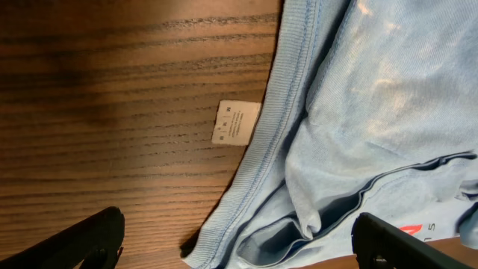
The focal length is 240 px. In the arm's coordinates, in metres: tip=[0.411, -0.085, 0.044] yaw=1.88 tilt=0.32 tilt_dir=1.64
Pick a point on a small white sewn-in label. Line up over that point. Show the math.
Small white sewn-in label: pixel (237, 112)
Going straight down, the gripper lands at: (209, 149)
Error right in the image ≈ 0.017 m
Error up in the image ≈ 0.021 m
Image right, in the arm's axes = (cos(yaw), sin(yaw)) = (cos(1.88), sin(1.88)) = (-0.304, 0.953)
Image up, in the arm's axes = (-sin(yaw), cos(yaw)) = (-0.953, -0.304)
Move = error right * image right + error up * image up = 0.017 * (-0.304, 0.953) + 0.021 * (-0.953, -0.304) = (-0.025, 0.010) m
Goal = tip + move = (0.411, -0.085) + (-0.025, 0.010) = (0.386, -0.075) m
Distance to move = sqrt((-0.025)^2 + 0.010^2) = 0.027 m
Lined up before the move (within 0.02 m)? 0.027 >= 0.02, so no
